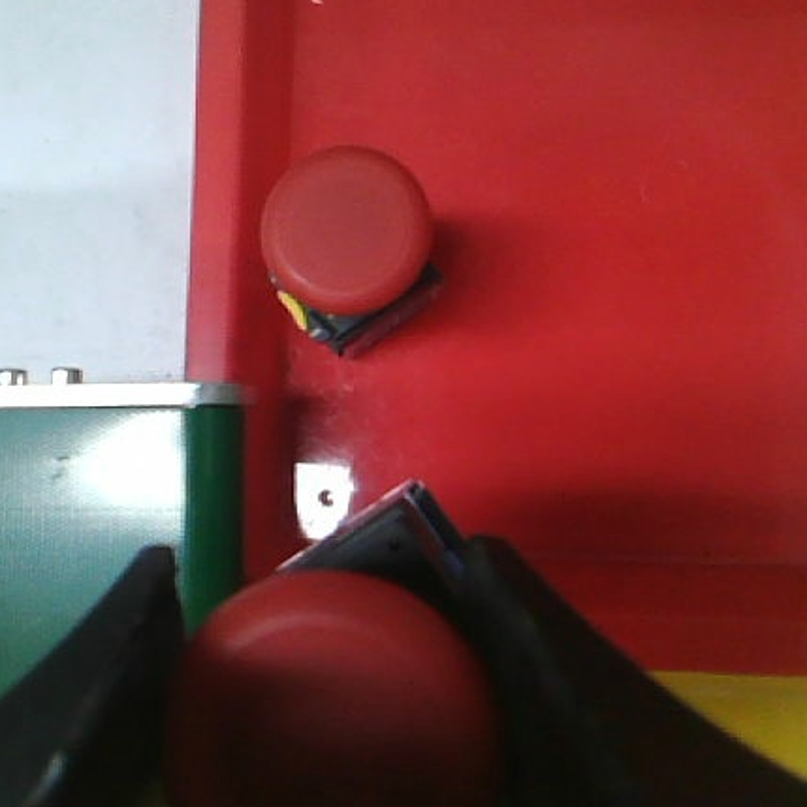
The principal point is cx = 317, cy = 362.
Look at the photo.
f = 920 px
Taking the camera as the origin, where is the red button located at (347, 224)? Express it as x, y, z in cm along x right, y down, z forward.
[0.7, -3.0, 20.5]
